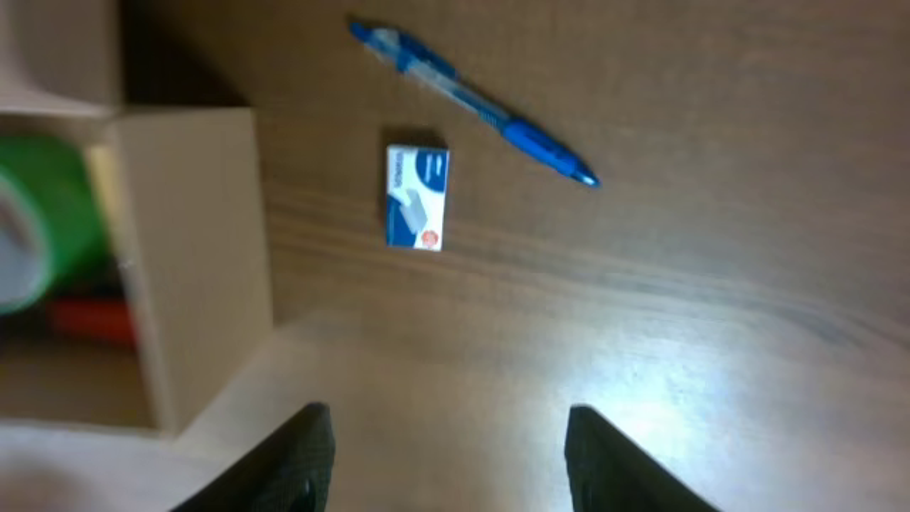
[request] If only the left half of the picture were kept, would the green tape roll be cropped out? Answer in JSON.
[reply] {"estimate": "no"}
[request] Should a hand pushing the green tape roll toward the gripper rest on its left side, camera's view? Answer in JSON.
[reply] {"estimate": "yes"}
